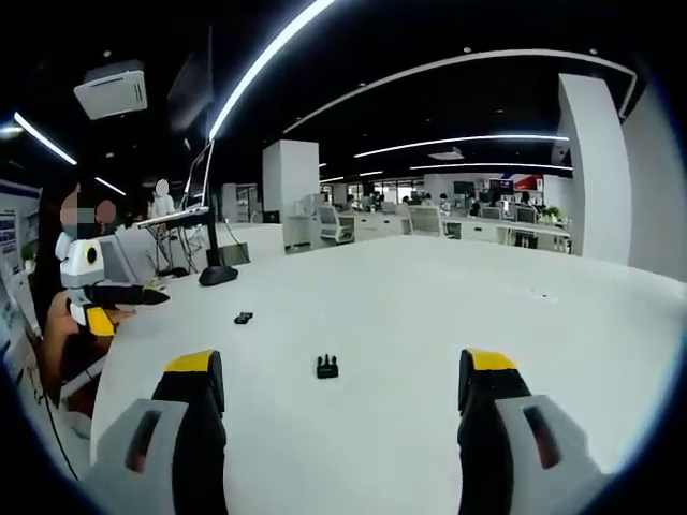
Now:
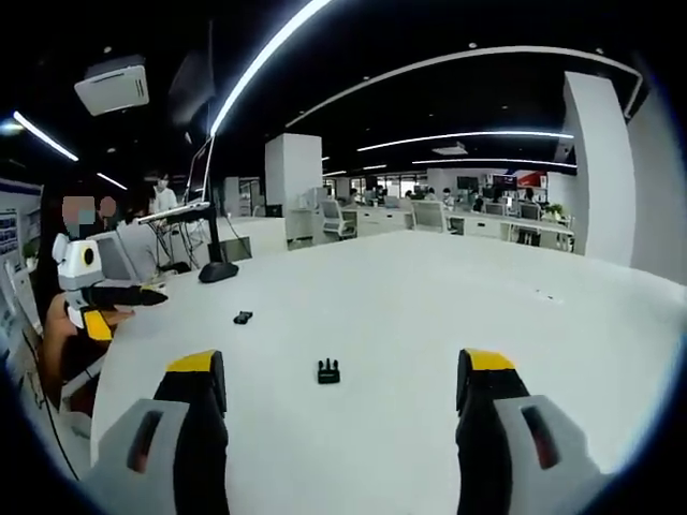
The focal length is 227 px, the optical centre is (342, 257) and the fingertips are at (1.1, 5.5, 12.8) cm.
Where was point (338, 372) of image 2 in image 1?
[336, 367]
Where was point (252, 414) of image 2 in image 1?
[251, 412]
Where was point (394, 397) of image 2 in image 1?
[391, 392]
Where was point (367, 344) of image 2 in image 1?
[364, 343]
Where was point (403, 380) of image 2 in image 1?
[399, 376]
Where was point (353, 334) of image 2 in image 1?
[351, 333]
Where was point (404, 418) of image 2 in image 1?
[401, 412]
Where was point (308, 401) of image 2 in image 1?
[307, 398]
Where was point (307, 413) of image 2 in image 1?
[306, 407]
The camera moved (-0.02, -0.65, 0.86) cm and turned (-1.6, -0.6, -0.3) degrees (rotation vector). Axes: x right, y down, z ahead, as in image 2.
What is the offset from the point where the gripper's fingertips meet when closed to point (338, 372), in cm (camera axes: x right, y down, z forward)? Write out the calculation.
Match in image 1: (336, 367)
Lens distortion: small
Corrected for the turn = (336, 367) rotated by (1.6, 0.6, 0.3) degrees = (338, 359)
Disparity in y = 359 - 372 = -13 px
Pixels from centre = 359 - 257 = 102 px
Depth = (focal length × move down - pixels from centre × move ahead) / disparity = (227 × (-0.65) - 102 × 0.86) / (-13) = (-147.55 - 87.72) / (-13) = -235.27 / (-13) = 18.1 cm
Right of the camera ≈ -0.4 cm
Down from the camera ≈ 10.1 cm
From the fingertips = (right, down, depth) - fingertips = (-0.4, 10.1, 18.1) - (1.1, 5.5, 12.8) = (-1.5, 4.6, 5.3) cm
Would the fingertips close on that exact spot? no
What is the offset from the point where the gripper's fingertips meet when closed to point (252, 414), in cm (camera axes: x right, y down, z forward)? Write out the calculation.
Match in image 1: (251, 412)
Lens distortion: too large to triangulate
Depth by eye ≈ 14.3 cm
Right of the camera ≈ -7.5 cm
Down from the camera ≈ 13.1 cm
From the fingertips = (right, down, depth) - fingertips = (-7.5, 13.1, 14.3) - (1.1, 5.5, 12.8) = (-8.6, 7.6, 1.5) cm
Would the fingertips close on that exact spot? no
